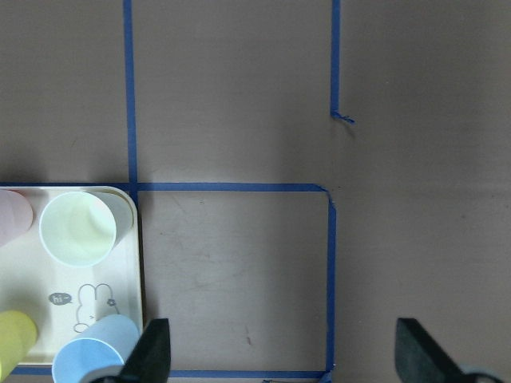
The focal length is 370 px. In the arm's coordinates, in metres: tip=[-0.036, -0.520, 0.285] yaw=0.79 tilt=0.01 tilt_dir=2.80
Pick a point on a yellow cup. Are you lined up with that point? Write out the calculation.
Yellow cup: at (18, 331)
Where the gripper would land: (269, 217)
Offset right in the picture ≈ -0.295 m
Offset up in the picture ≈ -0.128 m
Picture right, in the arm's axes = (cos(yaw), sin(yaw)) = (cos(0.79), sin(0.79)) = (0.704, 0.710)
Picture up, in the arm's axes = (-sin(yaw), cos(yaw)) = (-0.710, 0.704)
Move = offset right · picture right + offset up · picture up = -0.295 · (0.704, 0.710) + (-0.128) · (-0.710, 0.704) = (-0.117, -0.300) m
New position = tip + move = (-0.036, -0.520) + (-0.117, -0.300) = (-0.153, -0.820) m
Distance to move = √((-0.117)² + (-0.300)²) = 0.322 m
Lined up (within 0.02 m)? 0.322 ≥ 0.02, so no
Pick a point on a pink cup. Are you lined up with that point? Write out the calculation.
Pink cup: at (17, 215)
Where the gripper would land: (269, 217)
Offset right in the picture ≈ -0.284 m
Offset up in the picture ≈ 0.011 m
Picture right, in the arm's axes = (cos(yaw), sin(yaw)) = (cos(0.79), sin(0.79)) = (0.704, 0.710)
Picture up, in the arm's axes = (-sin(yaw), cos(yaw)) = (-0.710, 0.704)
Move = offset right · picture right + offset up · picture up = -0.284 · (0.704, 0.710) + 0.011 · (-0.710, 0.704) = (-0.208, -0.194) m
New position = tip + move = (-0.036, -0.520) + (-0.208, -0.194) = (-0.244, -0.714) m
Distance to move = √((-0.208)² + (-0.194)²) = 0.284 m
Lined up (within 0.02 m)? 0.284 ≥ 0.02, so no
